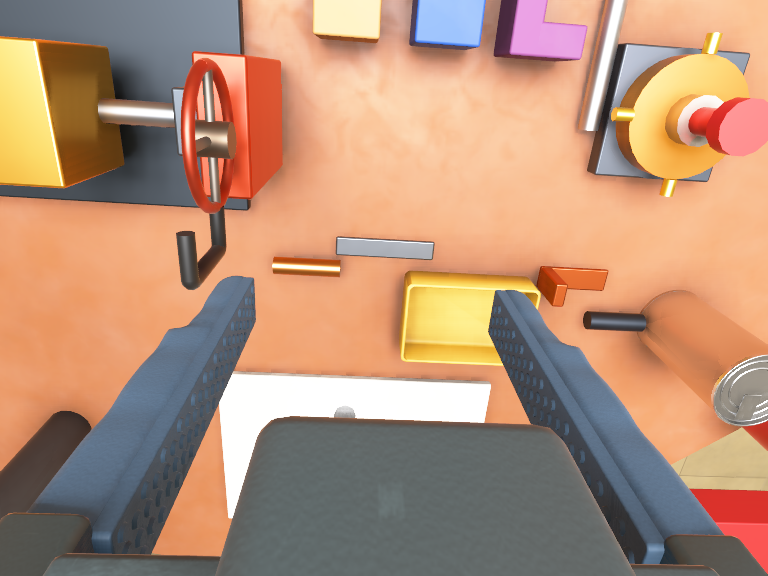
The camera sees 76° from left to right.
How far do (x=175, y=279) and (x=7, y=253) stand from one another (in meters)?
0.147

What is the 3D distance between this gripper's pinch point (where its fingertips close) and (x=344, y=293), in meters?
0.299

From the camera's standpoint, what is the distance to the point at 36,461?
1.471 feet

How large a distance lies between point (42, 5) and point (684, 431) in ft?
2.347

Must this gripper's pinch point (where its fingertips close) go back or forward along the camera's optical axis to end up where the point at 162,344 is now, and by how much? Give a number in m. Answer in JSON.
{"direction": "back", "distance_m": 0.049}

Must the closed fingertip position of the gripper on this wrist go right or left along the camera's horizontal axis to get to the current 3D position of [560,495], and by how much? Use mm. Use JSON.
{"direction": "right", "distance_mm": 18}

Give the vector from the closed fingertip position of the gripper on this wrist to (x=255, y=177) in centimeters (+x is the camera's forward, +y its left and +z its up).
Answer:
(13.3, 7.6, 7.4)

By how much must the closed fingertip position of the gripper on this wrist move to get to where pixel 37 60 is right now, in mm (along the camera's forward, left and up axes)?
(94, 183, 128)

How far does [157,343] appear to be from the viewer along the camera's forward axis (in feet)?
1.579

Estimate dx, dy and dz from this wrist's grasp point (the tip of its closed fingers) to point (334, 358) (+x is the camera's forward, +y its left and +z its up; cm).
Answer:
(32.6, 4.7, -6.5)

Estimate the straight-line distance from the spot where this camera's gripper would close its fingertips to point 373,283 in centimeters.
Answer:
29.4

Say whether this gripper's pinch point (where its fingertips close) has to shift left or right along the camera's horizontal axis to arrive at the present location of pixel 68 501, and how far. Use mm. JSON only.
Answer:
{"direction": "left", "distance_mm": 46}

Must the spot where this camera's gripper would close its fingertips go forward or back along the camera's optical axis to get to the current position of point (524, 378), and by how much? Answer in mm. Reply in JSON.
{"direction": "back", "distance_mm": 36}

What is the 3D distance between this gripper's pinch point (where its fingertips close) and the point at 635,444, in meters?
0.093

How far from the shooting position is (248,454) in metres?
0.531

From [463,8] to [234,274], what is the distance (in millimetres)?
289

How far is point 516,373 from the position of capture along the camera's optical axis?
0.459 feet

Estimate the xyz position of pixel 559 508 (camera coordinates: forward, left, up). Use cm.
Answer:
(4.1, -1.5, -1.8)

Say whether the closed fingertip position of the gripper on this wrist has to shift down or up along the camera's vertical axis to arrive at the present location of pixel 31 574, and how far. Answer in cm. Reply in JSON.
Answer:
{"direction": "down", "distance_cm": 3.0}

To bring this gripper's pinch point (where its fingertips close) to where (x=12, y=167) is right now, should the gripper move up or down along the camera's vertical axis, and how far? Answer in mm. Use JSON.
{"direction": "up", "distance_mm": 76}
